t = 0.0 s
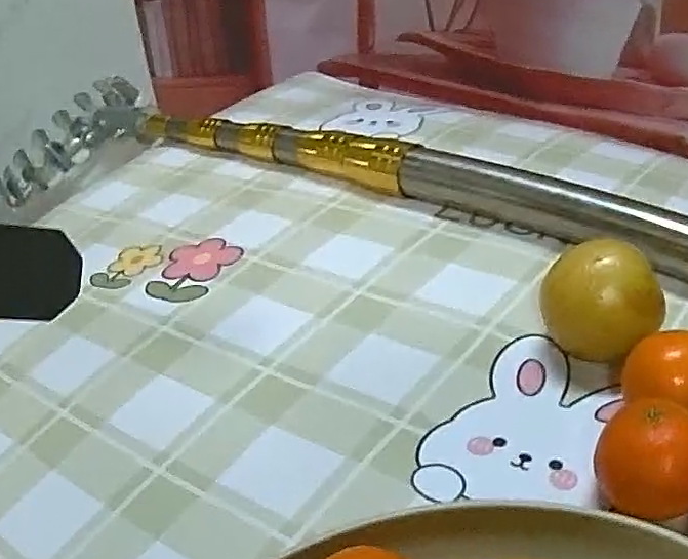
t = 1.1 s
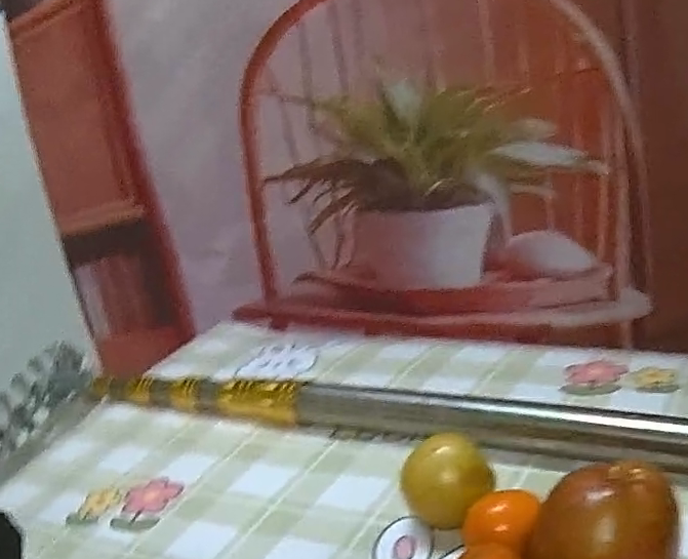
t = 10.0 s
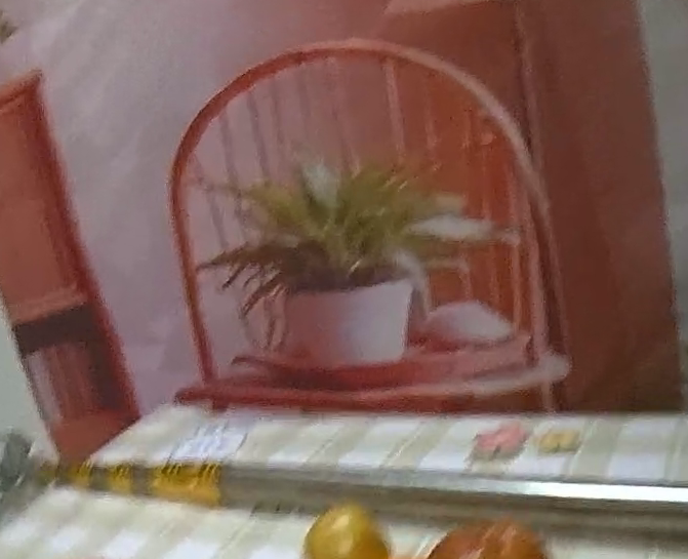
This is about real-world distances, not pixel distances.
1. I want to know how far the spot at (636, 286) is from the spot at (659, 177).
4.3 in.
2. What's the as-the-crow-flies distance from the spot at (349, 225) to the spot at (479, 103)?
7.2 in.
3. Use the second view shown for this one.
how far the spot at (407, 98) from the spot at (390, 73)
1.2 in.
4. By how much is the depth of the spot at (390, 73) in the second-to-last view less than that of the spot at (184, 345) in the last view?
7.0 in.
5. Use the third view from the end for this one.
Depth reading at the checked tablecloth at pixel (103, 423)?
12.2 in.
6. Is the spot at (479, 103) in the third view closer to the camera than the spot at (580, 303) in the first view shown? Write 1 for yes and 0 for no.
0
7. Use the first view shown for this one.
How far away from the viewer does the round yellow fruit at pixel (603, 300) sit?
10.7 in.
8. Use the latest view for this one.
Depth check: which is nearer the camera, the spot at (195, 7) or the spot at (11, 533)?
The spot at (11, 533).
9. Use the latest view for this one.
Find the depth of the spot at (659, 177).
25.9 in.
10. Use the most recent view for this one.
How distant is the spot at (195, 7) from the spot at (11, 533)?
21.6 in.
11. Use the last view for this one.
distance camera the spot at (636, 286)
27.3 in.
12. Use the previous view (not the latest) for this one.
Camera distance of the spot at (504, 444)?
16.7 in.
